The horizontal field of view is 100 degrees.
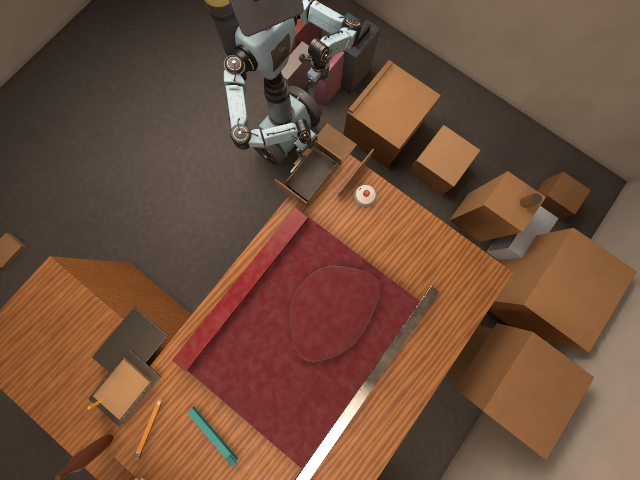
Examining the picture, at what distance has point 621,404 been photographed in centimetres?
135.7

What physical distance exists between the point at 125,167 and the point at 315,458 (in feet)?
8.408

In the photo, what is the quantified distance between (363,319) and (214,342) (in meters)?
0.768

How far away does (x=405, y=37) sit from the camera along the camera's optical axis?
249.6 centimetres

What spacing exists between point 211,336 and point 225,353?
0.380 ft

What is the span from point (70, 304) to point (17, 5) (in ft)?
8.567

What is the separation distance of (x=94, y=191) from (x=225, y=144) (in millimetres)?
1167

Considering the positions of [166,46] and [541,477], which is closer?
[541,477]

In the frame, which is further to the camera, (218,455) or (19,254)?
(19,254)

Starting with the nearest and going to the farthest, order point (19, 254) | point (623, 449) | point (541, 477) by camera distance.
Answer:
point (623, 449) → point (541, 477) → point (19, 254)

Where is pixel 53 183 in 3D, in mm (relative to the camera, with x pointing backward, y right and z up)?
(-2273, -2266, 480)

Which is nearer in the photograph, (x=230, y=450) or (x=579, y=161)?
(x=230, y=450)

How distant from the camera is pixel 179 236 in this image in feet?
7.267

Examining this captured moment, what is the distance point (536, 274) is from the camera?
169.6cm

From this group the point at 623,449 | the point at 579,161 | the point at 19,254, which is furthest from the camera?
the point at 579,161

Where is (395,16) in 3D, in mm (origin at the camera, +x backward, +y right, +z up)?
(-2418, 683, 2022)

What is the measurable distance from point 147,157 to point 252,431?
2.252 meters

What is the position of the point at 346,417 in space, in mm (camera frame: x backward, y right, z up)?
(-1343, 133, -891)

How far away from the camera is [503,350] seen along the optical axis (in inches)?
60.63

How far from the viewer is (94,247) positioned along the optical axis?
2.198 meters

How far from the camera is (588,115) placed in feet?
6.843

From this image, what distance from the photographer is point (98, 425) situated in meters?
1.403

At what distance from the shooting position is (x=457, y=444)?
200.3 cm
